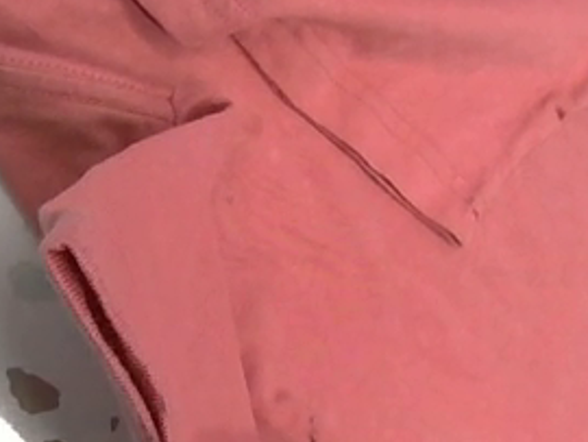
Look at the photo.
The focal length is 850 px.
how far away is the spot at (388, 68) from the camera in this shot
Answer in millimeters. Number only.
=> 311
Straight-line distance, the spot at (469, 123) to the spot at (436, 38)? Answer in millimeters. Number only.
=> 39
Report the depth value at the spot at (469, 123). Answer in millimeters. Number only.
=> 337
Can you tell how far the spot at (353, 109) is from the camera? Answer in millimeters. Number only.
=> 307
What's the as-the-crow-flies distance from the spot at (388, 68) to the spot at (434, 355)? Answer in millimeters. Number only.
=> 122
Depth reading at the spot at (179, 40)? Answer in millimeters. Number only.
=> 264
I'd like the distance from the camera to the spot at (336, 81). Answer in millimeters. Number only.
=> 301
